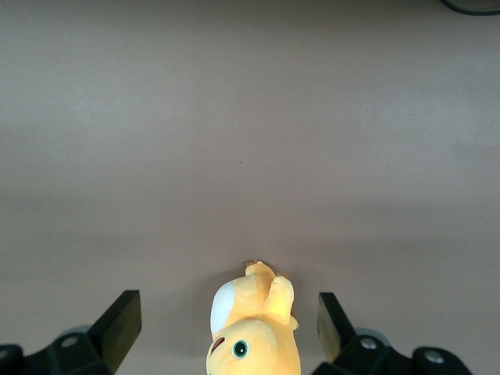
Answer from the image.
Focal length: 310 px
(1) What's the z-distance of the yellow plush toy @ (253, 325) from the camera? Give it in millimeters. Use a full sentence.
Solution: The photo places the yellow plush toy @ (253, 325) at a depth of 436 mm.
